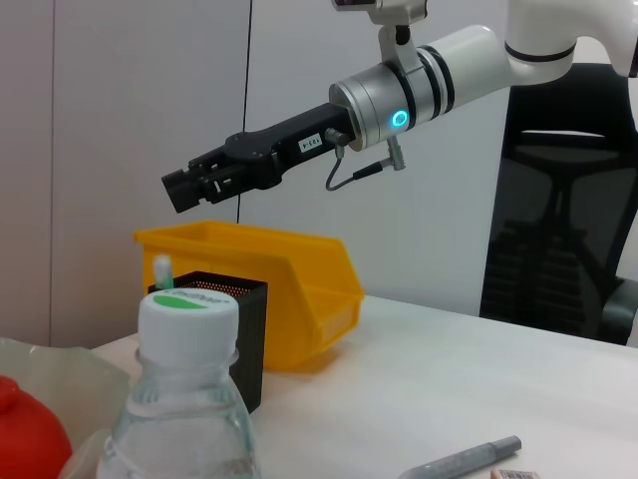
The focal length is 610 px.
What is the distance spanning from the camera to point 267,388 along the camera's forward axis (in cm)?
56.1

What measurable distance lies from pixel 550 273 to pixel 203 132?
1.18 metres

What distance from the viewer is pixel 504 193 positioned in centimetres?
181.7

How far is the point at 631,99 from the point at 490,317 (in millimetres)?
707

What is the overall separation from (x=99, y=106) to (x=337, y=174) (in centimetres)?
38.6

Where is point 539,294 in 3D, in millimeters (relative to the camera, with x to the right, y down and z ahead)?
(628, 146, 1687)

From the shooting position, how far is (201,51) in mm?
813

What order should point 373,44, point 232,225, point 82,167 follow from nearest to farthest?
point 82,167
point 232,225
point 373,44

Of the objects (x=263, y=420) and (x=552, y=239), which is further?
(x=552, y=239)

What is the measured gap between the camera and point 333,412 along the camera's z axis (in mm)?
523

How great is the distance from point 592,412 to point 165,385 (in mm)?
497

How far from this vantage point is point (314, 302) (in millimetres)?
684

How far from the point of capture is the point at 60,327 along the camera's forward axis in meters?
0.65

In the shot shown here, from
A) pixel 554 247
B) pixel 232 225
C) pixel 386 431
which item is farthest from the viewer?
pixel 554 247

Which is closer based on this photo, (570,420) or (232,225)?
(570,420)

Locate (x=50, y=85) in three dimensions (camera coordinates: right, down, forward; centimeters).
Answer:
(-25.1, -15.1, 58.9)

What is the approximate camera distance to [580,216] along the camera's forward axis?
1.67 metres

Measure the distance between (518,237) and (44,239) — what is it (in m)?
1.44

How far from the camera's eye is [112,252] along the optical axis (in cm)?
70.3

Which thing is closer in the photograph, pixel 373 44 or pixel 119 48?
pixel 119 48

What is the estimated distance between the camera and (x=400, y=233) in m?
0.92

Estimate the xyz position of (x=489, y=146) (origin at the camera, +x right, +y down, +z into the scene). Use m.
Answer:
(0.251, -0.135, 0.862)

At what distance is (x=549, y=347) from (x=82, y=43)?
62.9 cm
